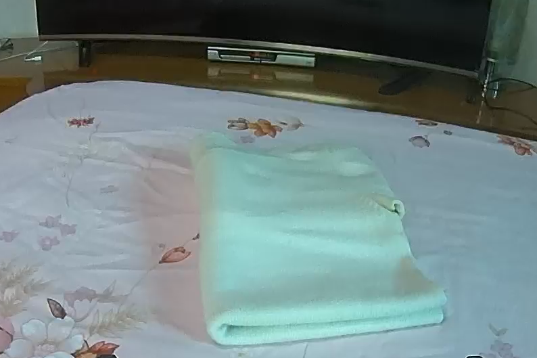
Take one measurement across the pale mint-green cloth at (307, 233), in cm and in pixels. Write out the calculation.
Real size ≈ 18.2 cm
Edges: (200, 241), (402, 227)
Size in pixels = √((402 − 200)² + (241 − 227)²) = 202 px
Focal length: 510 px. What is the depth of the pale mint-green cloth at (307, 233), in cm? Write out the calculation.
Distance from the camera = focal length × real size / size in pixels = 510 × 18.2 / 202 = 46.0 cm
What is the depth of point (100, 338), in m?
0.357
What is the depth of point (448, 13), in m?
1.064
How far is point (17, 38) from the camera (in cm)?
144.4
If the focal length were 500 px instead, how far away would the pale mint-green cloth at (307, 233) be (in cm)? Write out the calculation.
Distance from the camera = focal length × real size / size in pixels = 500 × 18.2 / 202 = 45.0 cm
